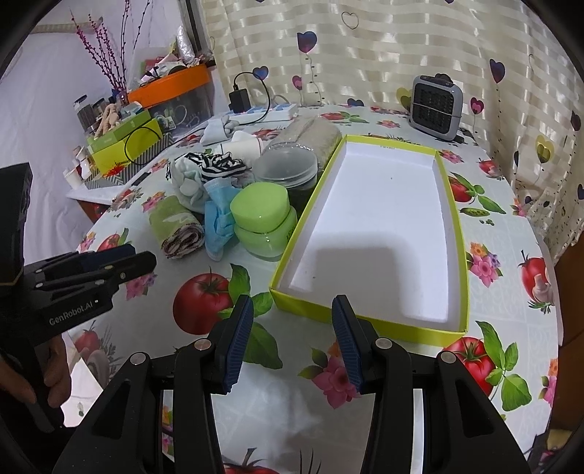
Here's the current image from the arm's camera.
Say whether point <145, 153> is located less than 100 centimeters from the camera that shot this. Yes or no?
yes
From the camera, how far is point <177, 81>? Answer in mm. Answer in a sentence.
Measured from the camera, point <177, 81> is 461 millimeters away.
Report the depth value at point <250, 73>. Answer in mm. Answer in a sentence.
Point <250, 73> has a depth from the camera of 513 millimeters.
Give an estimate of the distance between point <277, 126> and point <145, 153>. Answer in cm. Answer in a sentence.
The distance of point <277, 126> from point <145, 153> is about 36.9 centimeters.
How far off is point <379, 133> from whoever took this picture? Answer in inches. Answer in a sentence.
Point <379, 133> lies at roughly 15.4 inches from the camera.
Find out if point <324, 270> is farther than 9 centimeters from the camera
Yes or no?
yes
